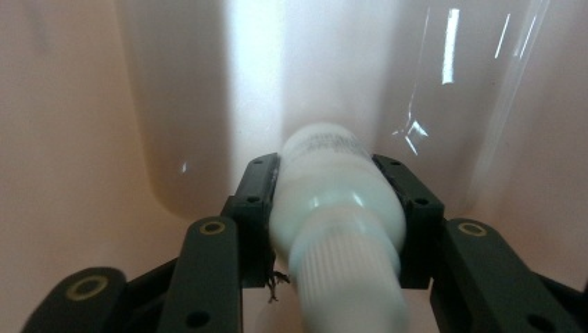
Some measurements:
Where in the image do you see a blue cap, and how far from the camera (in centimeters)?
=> I don't see the blue cap anywhere in the frame.
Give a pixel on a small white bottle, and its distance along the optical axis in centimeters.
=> (333, 201), 7 centimetres
